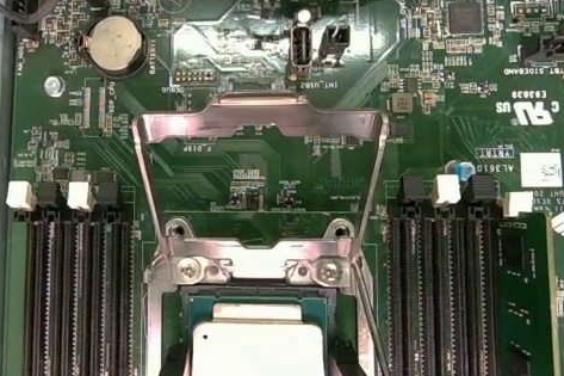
distance from the chip at (464, 16) to the green board at (438, 45) ... 14 mm
the chip at (464, 16) camera distance ... 163 mm
the chip at (464, 16) span across ... 11 mm
